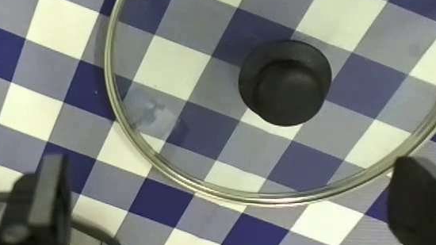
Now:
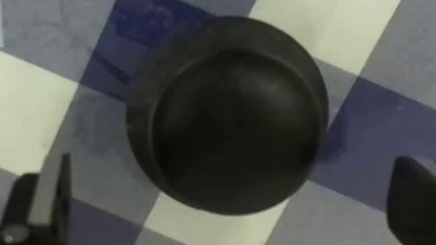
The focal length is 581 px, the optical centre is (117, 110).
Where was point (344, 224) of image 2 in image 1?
[340, 120]
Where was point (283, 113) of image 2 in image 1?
[308, 90]
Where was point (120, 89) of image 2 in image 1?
[232, 59]
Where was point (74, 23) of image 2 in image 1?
[210, 29]
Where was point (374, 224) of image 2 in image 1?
[355, 120]
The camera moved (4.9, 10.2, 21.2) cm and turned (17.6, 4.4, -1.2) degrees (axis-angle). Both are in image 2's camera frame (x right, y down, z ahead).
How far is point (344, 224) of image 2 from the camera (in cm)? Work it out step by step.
Same point in image 1: (340, 120)
Lens distortion: small
Corrected for the turn = (340, 120) rotated by (-17.6, -4.4, 1.2) degrees = (298, 307)
Disparity in y = 307 − 224 = 83 px
Pixels from centre = 307 − 110 = 197 px
Depth = (focal length × move down − pixels from centre × move ahead) ÷ disparity = (581 × 10.2 − 197 × 21.2) ÷ 83 = (5926.2 − 4176.4) ÷ 83 = 1749.8 ÷ 83 = 21.1 cm
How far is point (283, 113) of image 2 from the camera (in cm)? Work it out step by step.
Same point in image 1: (308, 90)
Lens distortion: small
Corrected for the turn = (308, 90) rotated by (-17.6, -4.4, 1.2) degrees = (264, 275)
Disparity in y = 275 − 113 = 162 px
Pixels from centre = 275 − 110 = 165 px
Depth = (focal length × move down − pixels from centre × move ahead) ÷ disparity = (581 × 10.2 − 165 × 21.2) ÷ 162 = (5926.2 − 3498) ÷ 162 = 2428.2 ÷ 162 = 15.0 cm
